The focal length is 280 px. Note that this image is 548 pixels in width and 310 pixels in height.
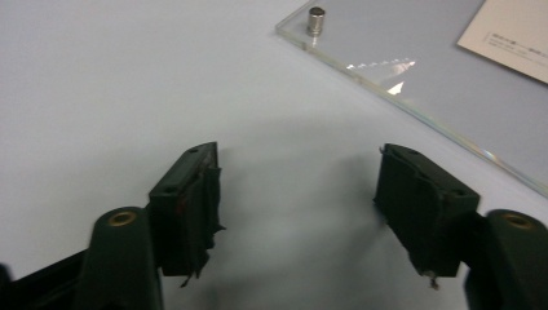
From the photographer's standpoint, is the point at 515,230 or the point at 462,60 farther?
the point at 462,60

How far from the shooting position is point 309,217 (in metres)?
0.129

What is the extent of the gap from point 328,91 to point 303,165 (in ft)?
0.166

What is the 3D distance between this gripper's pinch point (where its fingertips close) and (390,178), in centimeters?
3.5

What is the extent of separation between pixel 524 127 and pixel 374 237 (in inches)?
4.11

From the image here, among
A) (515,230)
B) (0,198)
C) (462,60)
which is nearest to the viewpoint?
(515,230)

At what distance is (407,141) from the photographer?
0.485 feet

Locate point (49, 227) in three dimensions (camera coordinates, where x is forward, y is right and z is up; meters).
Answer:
(0.127, -0.102, -0.033)

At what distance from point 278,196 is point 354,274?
0.154 feet

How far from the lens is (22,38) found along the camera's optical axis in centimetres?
18.3

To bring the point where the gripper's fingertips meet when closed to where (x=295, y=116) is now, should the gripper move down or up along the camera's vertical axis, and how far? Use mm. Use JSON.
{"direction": "up", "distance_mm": 29}

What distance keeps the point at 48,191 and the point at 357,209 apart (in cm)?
14.8

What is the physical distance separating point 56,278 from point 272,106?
0.119m

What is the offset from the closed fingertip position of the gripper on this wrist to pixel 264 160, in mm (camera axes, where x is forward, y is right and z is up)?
(29, -15, 5)

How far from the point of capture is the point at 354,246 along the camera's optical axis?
124 millimetres

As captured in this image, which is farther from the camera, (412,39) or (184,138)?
(412,39)

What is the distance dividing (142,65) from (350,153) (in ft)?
0.441

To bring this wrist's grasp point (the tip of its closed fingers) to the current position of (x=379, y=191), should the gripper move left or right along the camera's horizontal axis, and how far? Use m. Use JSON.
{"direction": "right", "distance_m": 0.031}

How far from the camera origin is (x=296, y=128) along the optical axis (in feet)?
0.495

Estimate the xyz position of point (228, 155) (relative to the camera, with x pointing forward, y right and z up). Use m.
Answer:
(0.143, -0.023, 0.000)

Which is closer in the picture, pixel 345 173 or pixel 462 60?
pixel 345 173

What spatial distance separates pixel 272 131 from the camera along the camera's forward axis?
0.492ft

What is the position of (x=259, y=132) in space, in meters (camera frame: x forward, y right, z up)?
(0.150, -0.008, 0.012)

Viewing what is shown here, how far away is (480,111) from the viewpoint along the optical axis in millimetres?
153

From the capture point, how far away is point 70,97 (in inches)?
6.32

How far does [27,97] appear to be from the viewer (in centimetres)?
16.1

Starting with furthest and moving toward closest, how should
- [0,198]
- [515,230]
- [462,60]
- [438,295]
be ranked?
1. [462,60]
2. [0,198]
3. [438,295]
4. [515,230]
